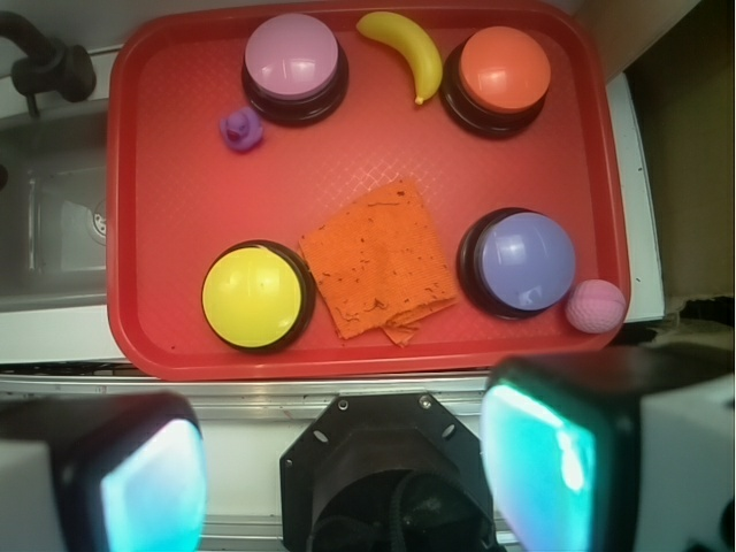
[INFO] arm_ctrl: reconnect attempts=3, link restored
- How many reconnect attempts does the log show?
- 3 attempts
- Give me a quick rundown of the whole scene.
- A red tray holds four dome-shaped push buttons, a folded orange cloth with dark specks on it, and a few small toys including a banana and a duck. Part of a sink with a dark faucet shows on the left. The two gripper fingers are at the bottom of the view, with glowing teal faces.
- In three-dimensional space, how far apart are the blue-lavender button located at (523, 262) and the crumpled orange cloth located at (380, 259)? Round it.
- 10 centimeters
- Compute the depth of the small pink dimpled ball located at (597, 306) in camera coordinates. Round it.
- 26 centimeters
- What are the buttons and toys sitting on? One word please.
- Tray
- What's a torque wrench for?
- It tightens a bolt or nut to a specific torque so it isn't too loose or too tight.
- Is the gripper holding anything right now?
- No, the gripper is open and isn't holding anything.
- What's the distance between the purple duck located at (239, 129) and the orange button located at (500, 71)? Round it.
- 20 centimeters
